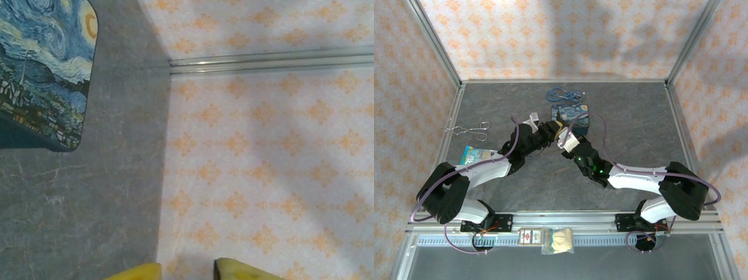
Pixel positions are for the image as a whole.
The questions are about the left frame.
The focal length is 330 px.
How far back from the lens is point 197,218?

72.5 centimetres.

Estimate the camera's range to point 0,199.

27.2 centimetres.

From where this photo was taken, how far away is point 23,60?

19.8 centimetres.

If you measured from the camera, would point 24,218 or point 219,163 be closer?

Point 24,218.

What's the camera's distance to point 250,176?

73.0 centimetres.

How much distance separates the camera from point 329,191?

68.3 centimetres.

